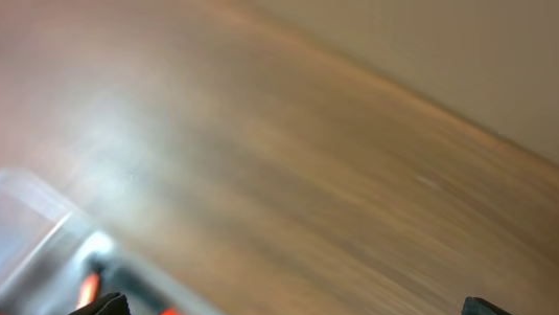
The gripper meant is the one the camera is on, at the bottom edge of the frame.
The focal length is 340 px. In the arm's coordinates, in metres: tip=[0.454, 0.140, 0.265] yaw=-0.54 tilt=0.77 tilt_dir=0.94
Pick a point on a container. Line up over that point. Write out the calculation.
Container: pixel (21, 204)
Spot straight below the gripper: (272, 307)
Offset right in the picture ≈ -0.281 m
Offset up in the picture ≈ 0.103 m
Picture right, in the arm's axes = (cos(yaw), sin(yaw)) = (cos(-0.54), sin(-0.54)) = (0.858, -0.514)
Picture up, in the arm's axes = (-sin(yaw), cos(yaw)) = (0.514, 0.858)
Move = offset right × picture right + offset up × picture up = -0.281 × (0.858, -0.514) + 0.103 × (0.514, 0.858) = (-0.188, 0.233) m
Goal = tip + move = (0.454, 0.140) + (-0.188, 0.233) = (0.266, 0.373) m
Distance to move = √((-0.188)² + 0.233²) = 0.299 m
Already lined up (within 0.02 m)? 0.299 ≥ 0.02, so no
